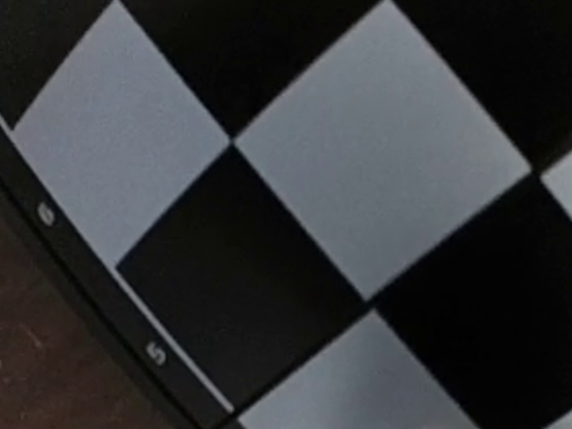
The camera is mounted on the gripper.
Input: Of the surface at column 15, row 244 and the surface at column 284, row 327, which sits deeper in the scene?
Output: The surface at column 15, row 244
Input: What's the camera depth reading for the surface at column 278, row 113?
Output: 10.2 centimeters
Input: The surface at column 362, row 78 is how far from the camera?
Output: 9.6 centimeters
Input: How far into the scene is the surface at column 468, row 133, counting from the camera?
Output: 9.3 centimeters
Input: So how far away from us is the surface at column 448, row 197 in this picture?
Output: 9.5 centimeters
Input: From the camera, how far is the surface at column 240, row 76?
Output: 10.3 centimeters
Input: Can you measure the surface at column 468, row 133 to the surface at column 240, row 76?
Output: 3.5 centimeters
